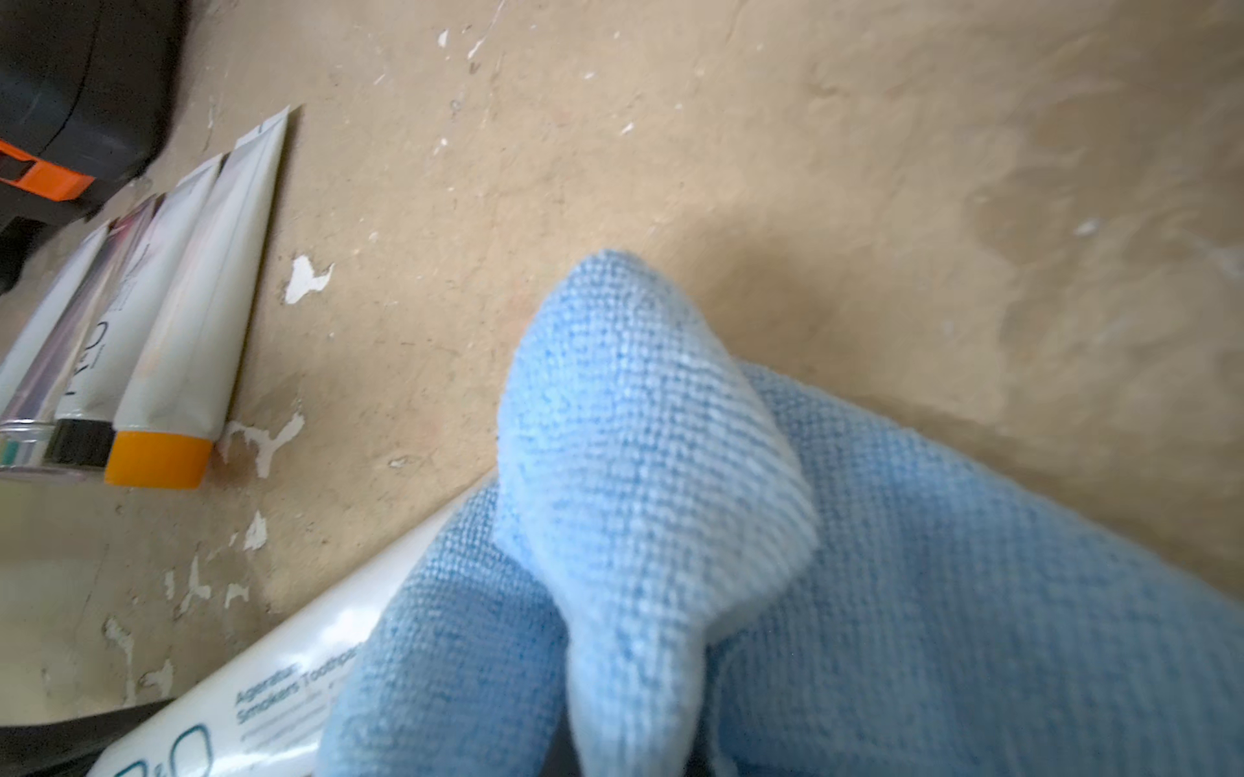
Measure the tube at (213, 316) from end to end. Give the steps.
Actual size ≈ 14.2 cm
Endpoints: (141, 486), (279, 163)
Size in the image = √((279 - 141)² + (486 - 163)²) = 351 px
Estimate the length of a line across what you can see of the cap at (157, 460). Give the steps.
Actual size ≈ 2.0 cm
Endpoints: (156, 487), (160, 432)
Size in the image = √((160 - 156)² + (487 - 432)²) = 55 px
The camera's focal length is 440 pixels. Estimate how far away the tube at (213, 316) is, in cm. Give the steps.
Distance = focal length · actual size / size in the image = 440 · 14.2 / 351 = 17.8 cm
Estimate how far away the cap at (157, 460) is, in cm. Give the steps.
Distance = focal length · actual size / size in the image = 440 · 2.0 / 55 = 16.0 cm
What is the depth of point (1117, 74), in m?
0.085
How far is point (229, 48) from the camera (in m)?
0.268
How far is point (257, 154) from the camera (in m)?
0.205
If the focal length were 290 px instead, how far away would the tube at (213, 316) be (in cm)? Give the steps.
Distance = focal length · actual size / size in the image = 290 · 14.2 / 351 = 11.7 cm
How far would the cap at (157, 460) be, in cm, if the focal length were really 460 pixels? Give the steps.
Distance = focal length · actual size / size in the image = 460 · 2.0 / 55 = 16.7 cm
